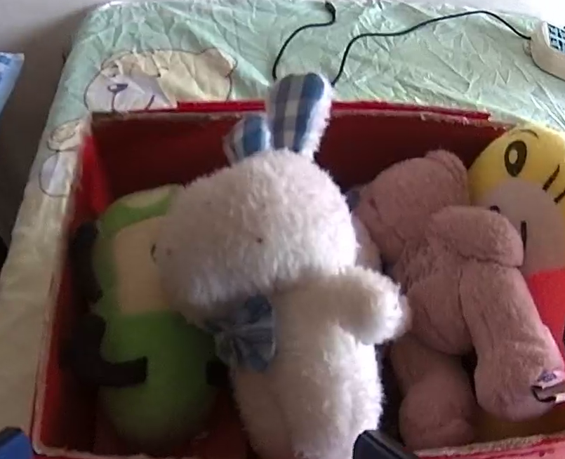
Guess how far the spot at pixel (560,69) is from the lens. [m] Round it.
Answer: 0.58 meters.
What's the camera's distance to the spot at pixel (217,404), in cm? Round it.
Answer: 24 centimeters.
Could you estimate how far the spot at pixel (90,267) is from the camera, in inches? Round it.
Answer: 9 inches.
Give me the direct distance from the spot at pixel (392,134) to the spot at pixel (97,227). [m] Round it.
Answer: 0.17 meters.
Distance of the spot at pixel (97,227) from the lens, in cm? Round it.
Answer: 25 centimeters.
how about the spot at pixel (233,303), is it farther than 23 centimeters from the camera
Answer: No.
